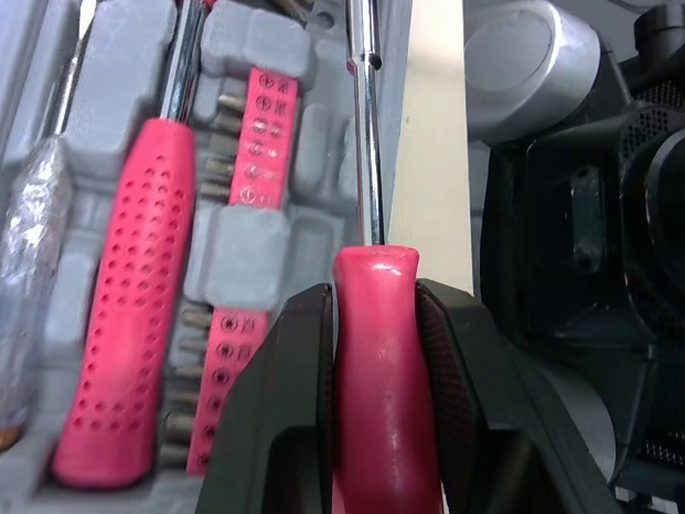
distance from camera to point 119,308 in mm?
~118 millimetres
which is deeper point 382,258 or point 75,120
Point 75,120
Work out how far point 447,140 is from the camera's viewpoint. In mm, please.
~176 millimetres
Between point 18,471 and point 364,264, which is nearer the lens?
Point 364,264
What distance is point 71,265 from the camera at in mm?
~124 millimetres
